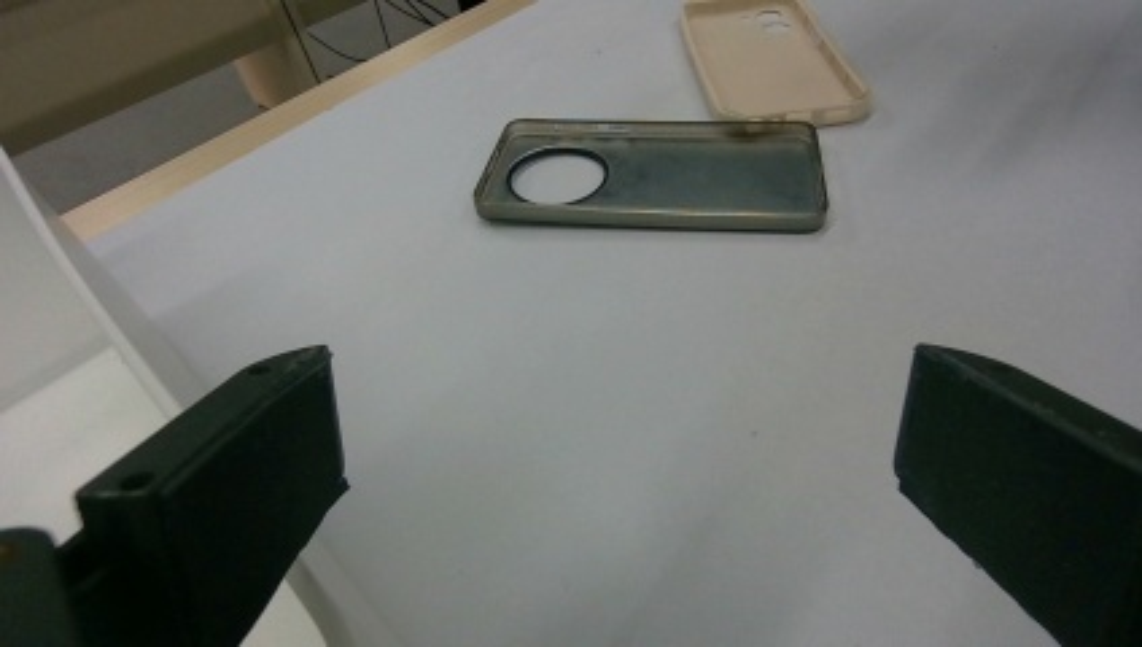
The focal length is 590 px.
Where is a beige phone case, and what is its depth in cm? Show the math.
Position in the image: (774, 74)
Opposite edges: (696, 63), (847, 63)
Size in the image = 847 - 696 = 151 px
Actual size ≈ 9.0 cm
Depth = focal length * actual size / size in the image = 590 * 9.0 / 151 = 35.2 cm
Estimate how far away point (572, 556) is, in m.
0.176
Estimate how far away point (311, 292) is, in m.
0.275
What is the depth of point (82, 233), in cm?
37.7
